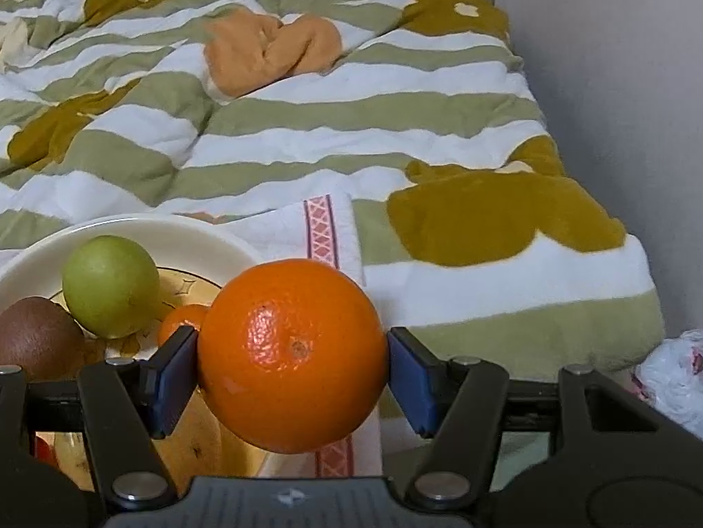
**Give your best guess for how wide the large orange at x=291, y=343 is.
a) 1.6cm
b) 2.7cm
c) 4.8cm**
c

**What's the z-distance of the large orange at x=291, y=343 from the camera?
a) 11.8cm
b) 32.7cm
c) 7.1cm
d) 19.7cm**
a

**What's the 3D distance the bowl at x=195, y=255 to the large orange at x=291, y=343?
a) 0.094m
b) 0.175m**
b

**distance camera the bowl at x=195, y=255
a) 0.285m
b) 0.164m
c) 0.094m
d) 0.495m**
a

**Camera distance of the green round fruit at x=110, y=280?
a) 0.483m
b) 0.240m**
b

